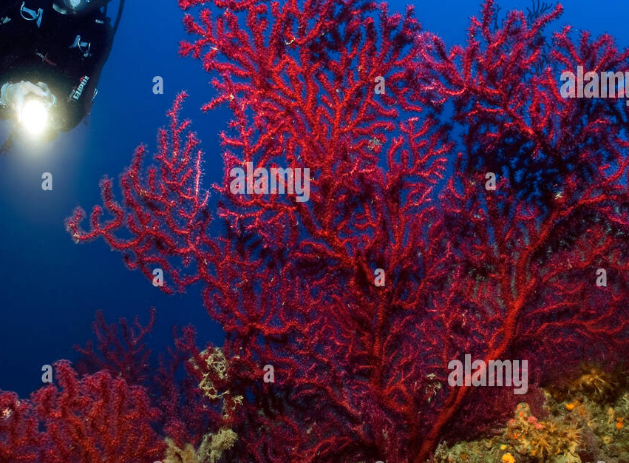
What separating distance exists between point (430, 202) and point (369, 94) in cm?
115

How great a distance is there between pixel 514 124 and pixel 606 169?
0.94m

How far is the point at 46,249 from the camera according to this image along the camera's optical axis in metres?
50.5

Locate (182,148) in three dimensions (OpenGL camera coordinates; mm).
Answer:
(-1191, 749, -3886)

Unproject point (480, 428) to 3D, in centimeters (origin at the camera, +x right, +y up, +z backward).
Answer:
(157, -188, -452)

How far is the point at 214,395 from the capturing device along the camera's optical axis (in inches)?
176

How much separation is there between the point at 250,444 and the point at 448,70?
3.93 metres

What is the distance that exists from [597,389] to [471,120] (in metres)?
2.96

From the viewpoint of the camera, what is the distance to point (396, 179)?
409 cm

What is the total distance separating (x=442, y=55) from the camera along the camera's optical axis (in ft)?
13.5

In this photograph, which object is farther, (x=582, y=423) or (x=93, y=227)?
(x=582, y=423)

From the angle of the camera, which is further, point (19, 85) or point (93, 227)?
point (19, 85)

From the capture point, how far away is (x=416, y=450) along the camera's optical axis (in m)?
4.44

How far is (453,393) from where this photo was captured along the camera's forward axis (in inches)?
171

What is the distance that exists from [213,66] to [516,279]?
338 centimetres

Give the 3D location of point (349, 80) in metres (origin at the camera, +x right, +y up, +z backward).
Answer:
(0.30, 1.38, -4.08)

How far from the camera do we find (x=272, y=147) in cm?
386

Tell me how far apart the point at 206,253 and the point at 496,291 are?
9.17 ft

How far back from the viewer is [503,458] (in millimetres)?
4308

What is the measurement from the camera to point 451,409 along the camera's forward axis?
4314 millimetres
